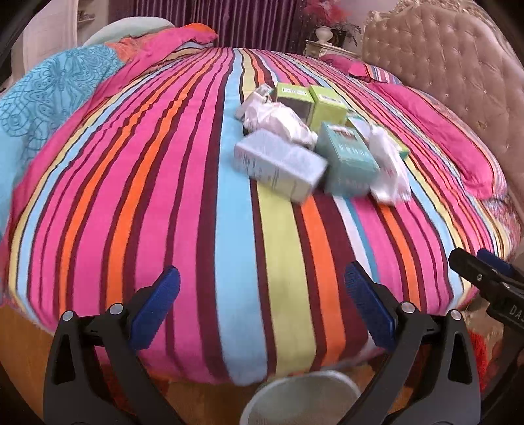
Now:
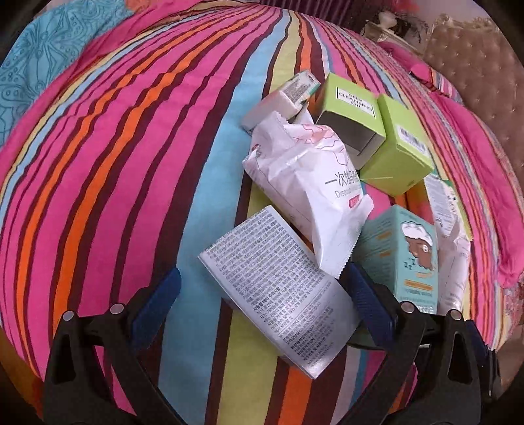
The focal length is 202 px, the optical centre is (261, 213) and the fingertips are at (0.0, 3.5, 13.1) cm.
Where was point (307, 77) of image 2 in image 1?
[265, 86]
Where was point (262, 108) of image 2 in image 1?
[244, 105]
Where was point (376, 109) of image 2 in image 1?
[307, 92]
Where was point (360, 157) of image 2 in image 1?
[305, 118]
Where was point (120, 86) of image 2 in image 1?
[143, 110]
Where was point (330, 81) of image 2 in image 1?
[278, 86]
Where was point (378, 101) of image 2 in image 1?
[309, 89]
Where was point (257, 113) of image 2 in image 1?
[242, 109]
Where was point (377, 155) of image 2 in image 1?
[313, 113]
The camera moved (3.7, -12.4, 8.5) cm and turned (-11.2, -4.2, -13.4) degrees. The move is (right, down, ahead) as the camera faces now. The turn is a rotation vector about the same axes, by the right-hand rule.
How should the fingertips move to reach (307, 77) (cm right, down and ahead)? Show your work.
In image 1: (265, 86)
Lens distortion: too large to triangulate
Depth by eye ≈ 14.2 cm
Right of the camera ≈ 3.9 cm
Down from the camera ≈ -11.7 cm
From the fingertips = (right, down, depth) − fingertips = (3.9, -11.7, 14.2) − (0.0, 3.5, 13.1) = (3.9, -15.2, 1.1) cm
If I closed now, would that point be between the fingertips? no
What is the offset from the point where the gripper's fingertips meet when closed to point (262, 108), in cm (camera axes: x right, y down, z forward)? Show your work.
In image 1: (244, 105)
Lens distortion: too large to triangulate
Depth by eye ≈ 13.6 cm
Right of the camera ≈ 0.1 cm
Down from the camera ≈ -7.9 cm
From the fingertips = (right, down, depth) − fingertips = (0.1, -7.9, 13.6) − (0.0, 3.5, 13.1) = (0.1, -11.4, 0.5) cm
If I closed now, would that point be between the fingertips? no
